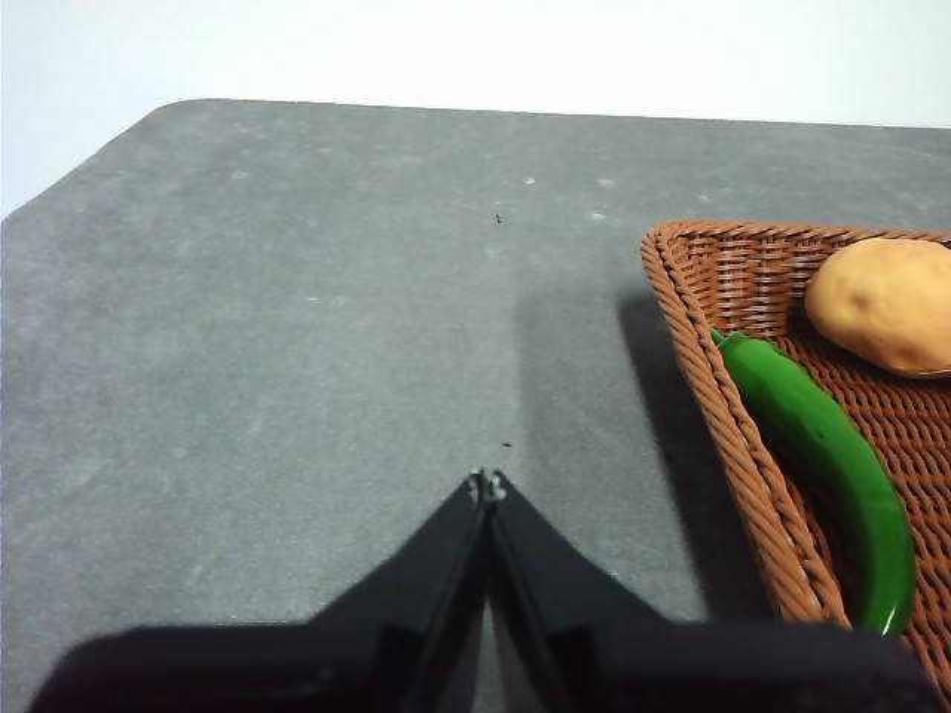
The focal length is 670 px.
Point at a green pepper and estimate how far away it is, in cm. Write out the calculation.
Location: (826, 462)
Endpoints: (768, 342), (907, 621)
Span in the image = √((907 − 768)² + (621 − 342)²) = 312 px
True span ≈ 12.5 cm
Distance from the camera = focal length × true span ÷ span in the image = 670 × 12.5 ÷ 312 = 26.8 cm
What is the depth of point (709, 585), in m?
0.25
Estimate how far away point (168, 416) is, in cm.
31.0
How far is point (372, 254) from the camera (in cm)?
44.7
